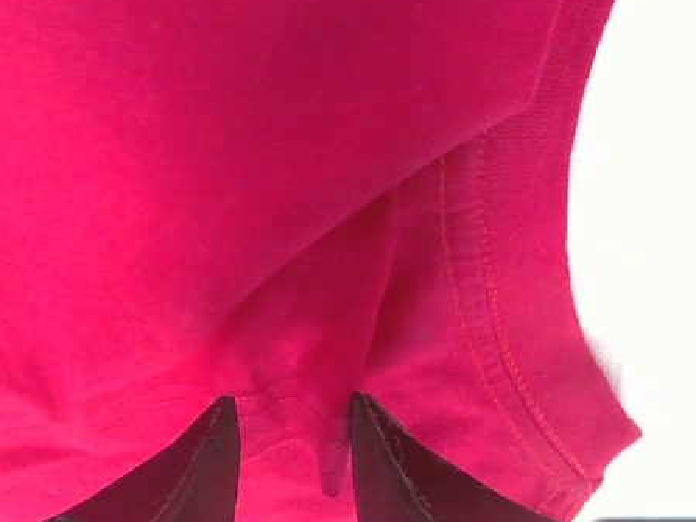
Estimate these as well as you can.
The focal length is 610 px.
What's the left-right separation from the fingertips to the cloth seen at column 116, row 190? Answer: 4 cm left
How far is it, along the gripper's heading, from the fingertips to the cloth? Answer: Around 4 cm
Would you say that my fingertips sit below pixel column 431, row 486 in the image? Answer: No
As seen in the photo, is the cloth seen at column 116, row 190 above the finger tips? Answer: Yes
